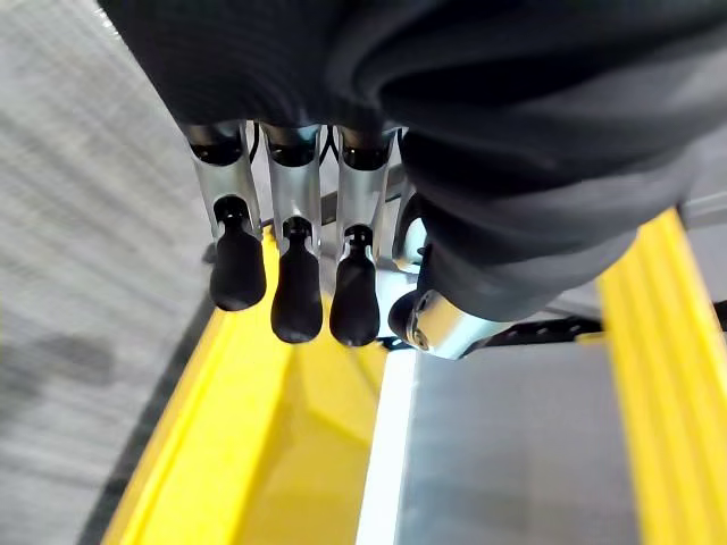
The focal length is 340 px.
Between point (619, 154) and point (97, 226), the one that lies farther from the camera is point (97, 226).
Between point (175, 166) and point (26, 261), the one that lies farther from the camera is point (175, 166).
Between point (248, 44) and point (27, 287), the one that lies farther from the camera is point (27, 287).
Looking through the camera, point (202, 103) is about 3 inches away.
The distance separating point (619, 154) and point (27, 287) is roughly 28 inches.
